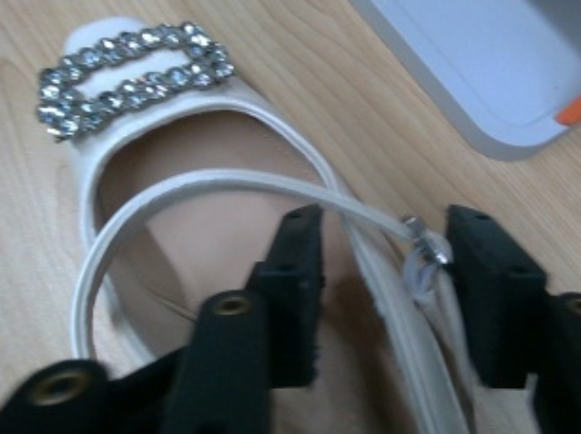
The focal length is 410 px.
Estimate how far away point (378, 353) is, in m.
0.142
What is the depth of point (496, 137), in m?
0.162
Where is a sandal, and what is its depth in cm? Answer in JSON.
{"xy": [177, 137], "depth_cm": 15.8}
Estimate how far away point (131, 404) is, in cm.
6.3
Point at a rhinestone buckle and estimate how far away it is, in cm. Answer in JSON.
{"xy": [76, 114], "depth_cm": 12.3}
